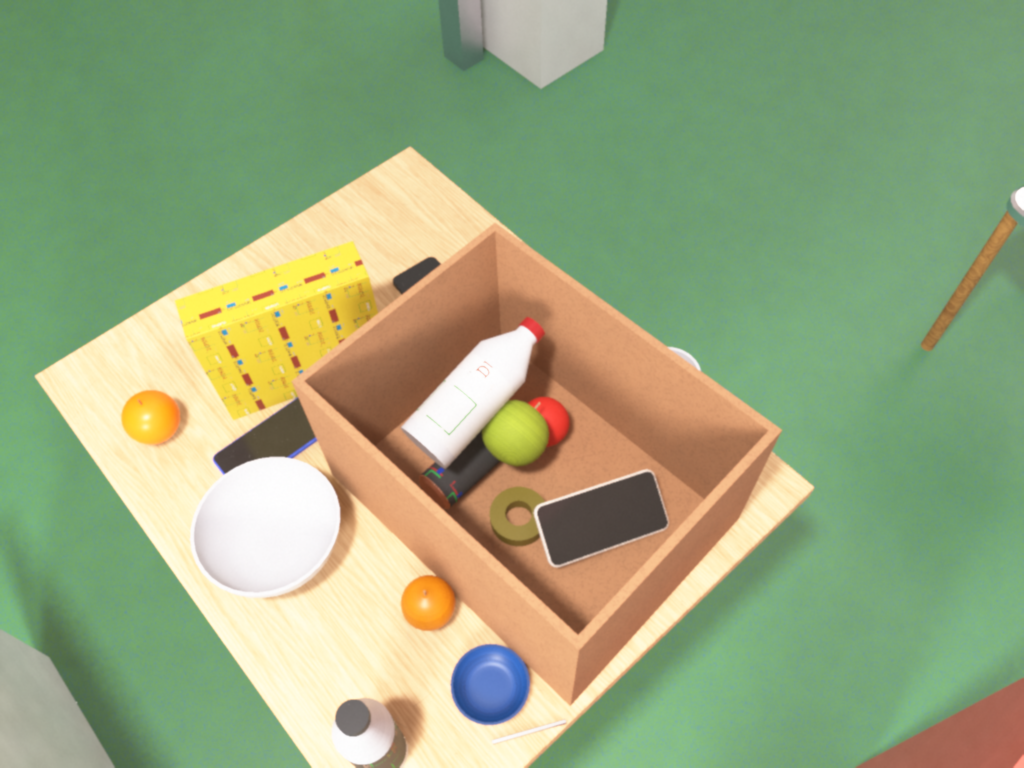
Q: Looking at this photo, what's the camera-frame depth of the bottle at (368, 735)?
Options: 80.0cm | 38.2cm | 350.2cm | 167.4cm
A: 80.0cm
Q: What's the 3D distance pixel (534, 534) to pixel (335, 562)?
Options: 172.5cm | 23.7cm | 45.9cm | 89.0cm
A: 23.7cm
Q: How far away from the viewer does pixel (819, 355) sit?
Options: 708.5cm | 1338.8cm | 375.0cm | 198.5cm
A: 198.5cm
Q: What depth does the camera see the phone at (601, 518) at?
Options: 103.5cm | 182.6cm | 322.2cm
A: 103.5cm
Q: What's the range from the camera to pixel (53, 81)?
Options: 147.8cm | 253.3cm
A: 253.3cm
